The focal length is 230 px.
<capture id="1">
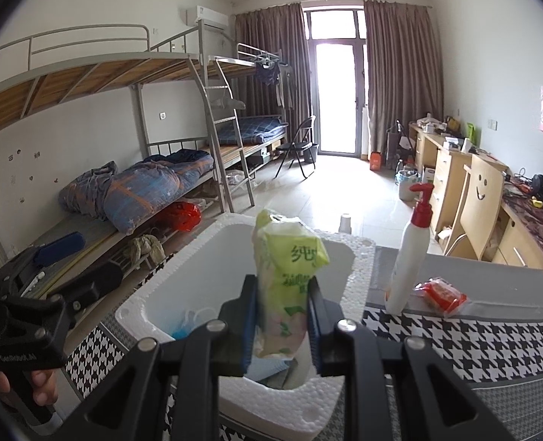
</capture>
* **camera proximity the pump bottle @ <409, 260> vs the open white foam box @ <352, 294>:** The open white foam box.
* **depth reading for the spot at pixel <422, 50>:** 2.16 metres.
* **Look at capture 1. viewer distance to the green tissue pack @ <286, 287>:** 0.11 metres.
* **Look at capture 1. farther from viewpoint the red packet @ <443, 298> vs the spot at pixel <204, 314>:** The red packet @ <443, 298>.
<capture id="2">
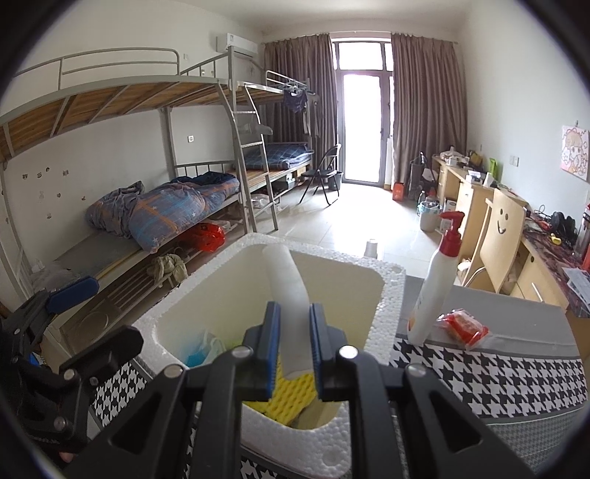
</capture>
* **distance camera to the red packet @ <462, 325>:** 0.27 metres.
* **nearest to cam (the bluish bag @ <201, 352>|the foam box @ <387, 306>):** The foam box.
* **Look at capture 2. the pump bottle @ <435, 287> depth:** 0.24 metres.
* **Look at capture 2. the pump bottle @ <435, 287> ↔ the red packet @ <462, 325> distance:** 0.13 metres.
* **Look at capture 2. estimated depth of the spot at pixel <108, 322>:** 1.06 metres.
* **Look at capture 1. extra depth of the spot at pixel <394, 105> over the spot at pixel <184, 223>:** 0.96 metres.
